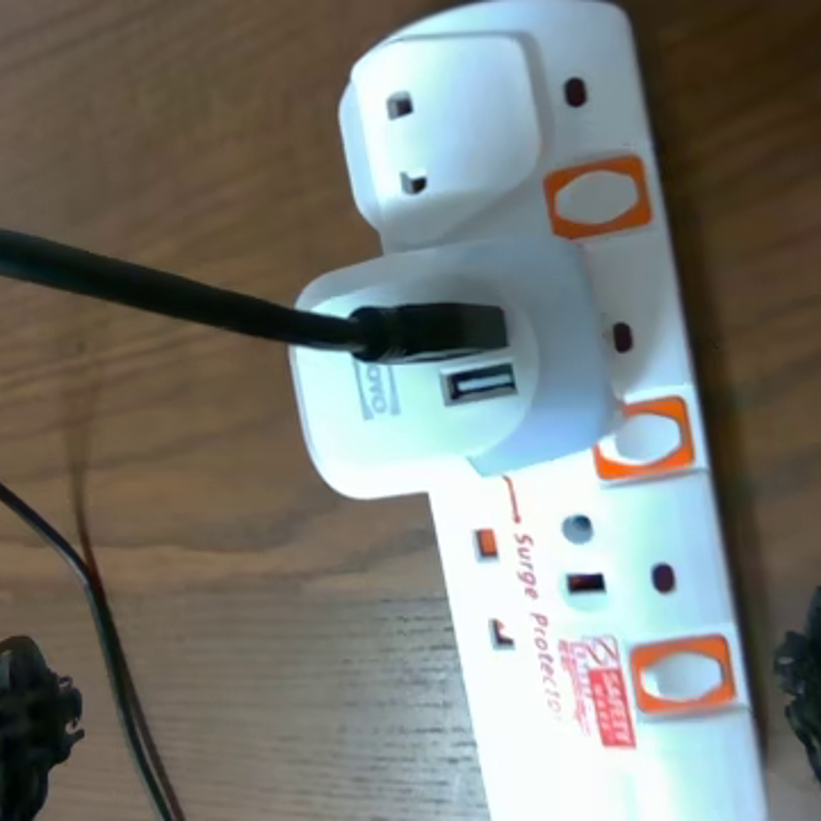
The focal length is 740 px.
Operator: need to line the fingers up with the white adapter located at (491,112), which way, left or right?
Robot: right
Operator: What is the two-direction offset between the gripper axis and the plug located at (416,425)?
Robot: right 4 mm and up 5 mm
Operator: Estimate how much forward motion is left before the fingertips draw level with the plug located at (416,425).
Robot: 63 mm
Operator: Vertical offset of the white adapter located at (491,112) w.r.t. gripper axis, tool frame.
Robot: up 62 mm
Operator: How far ahead, along the approach direction, is the white adapter located at (491,112) from the gripper fingers?
Robot: 106 mm
